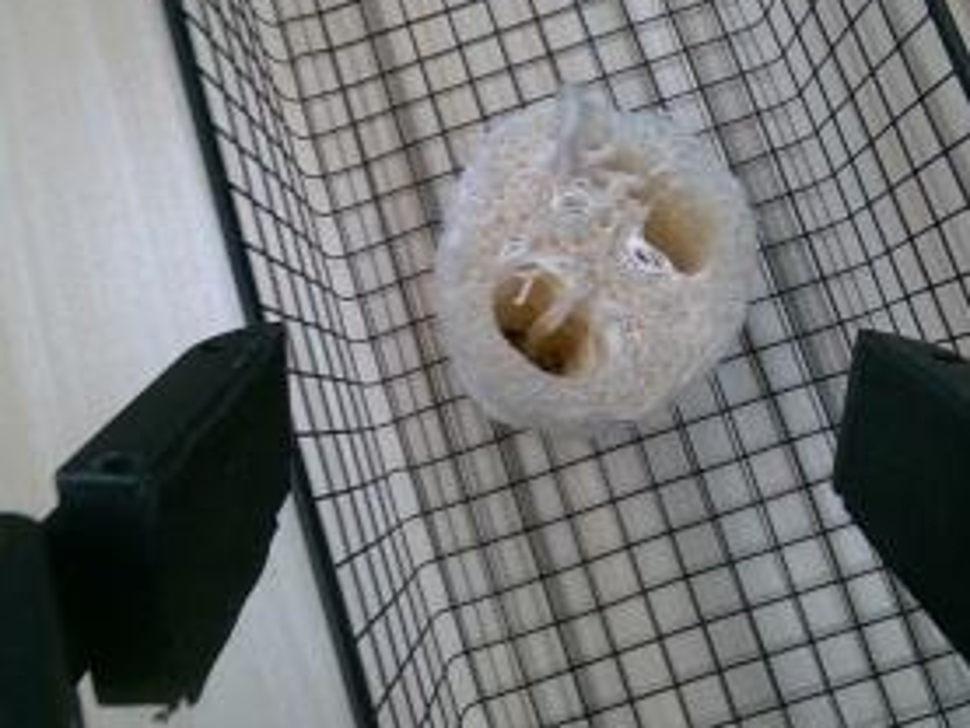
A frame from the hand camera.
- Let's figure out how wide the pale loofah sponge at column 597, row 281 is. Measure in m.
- about 0.059 m
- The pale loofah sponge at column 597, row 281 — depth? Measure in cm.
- about 14.2 cm
